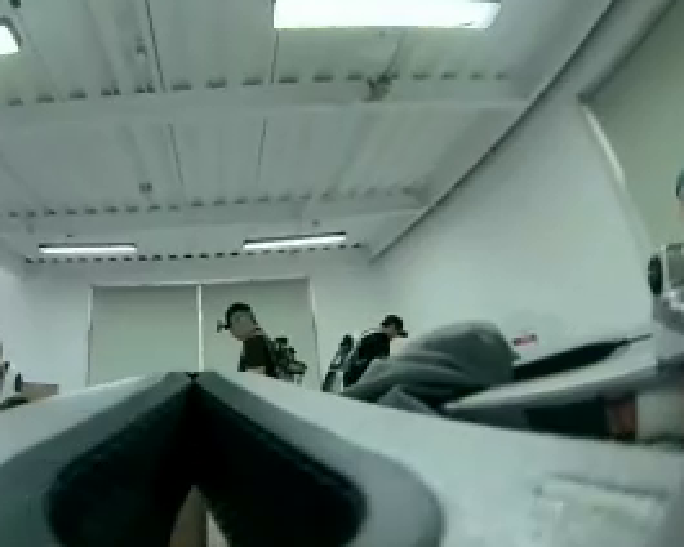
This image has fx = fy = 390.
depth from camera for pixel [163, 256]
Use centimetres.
434 centimeters

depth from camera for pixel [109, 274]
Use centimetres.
417 centimeters

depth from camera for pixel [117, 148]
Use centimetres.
245 centimeters

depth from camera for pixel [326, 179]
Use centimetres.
365 centimeters

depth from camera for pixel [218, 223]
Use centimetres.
369 centimeters

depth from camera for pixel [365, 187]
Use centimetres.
397 centimeters

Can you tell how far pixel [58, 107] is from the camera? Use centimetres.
180 centimeters

